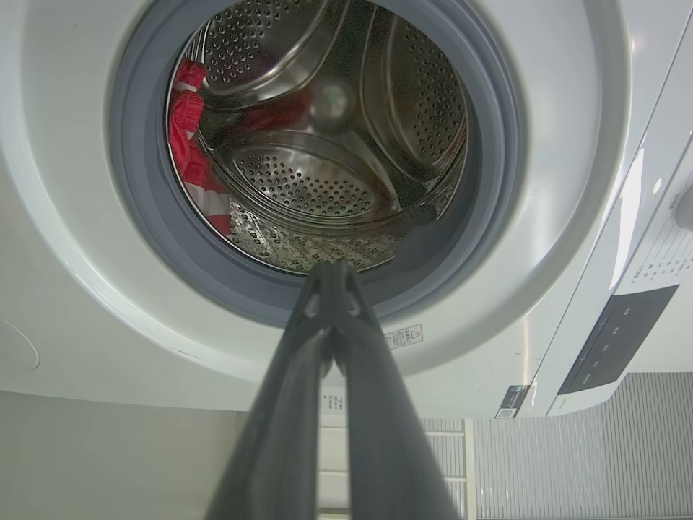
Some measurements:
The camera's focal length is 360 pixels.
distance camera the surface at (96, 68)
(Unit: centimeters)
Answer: 25.9 cm.
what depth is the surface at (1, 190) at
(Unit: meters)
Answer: 0.292 m.
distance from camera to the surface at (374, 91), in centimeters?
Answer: 61.5 cm.
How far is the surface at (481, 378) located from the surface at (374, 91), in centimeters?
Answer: 48.8 cm.
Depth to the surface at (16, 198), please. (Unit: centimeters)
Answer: 29.6 cm.
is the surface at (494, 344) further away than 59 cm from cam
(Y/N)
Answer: N.
